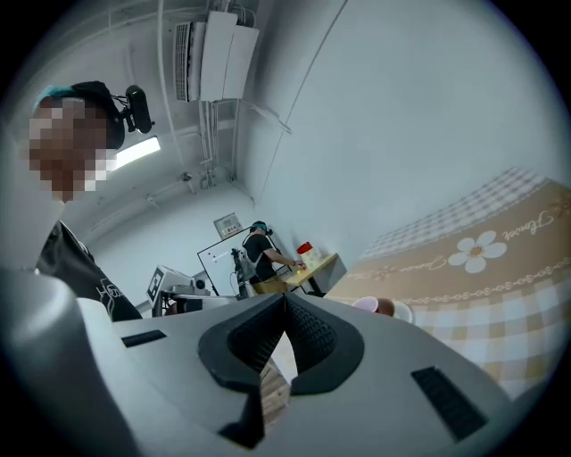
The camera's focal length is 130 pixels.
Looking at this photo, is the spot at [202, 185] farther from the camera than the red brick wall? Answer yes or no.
Not found
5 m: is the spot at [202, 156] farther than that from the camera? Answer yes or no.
No
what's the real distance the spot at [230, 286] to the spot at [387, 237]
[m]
2.21
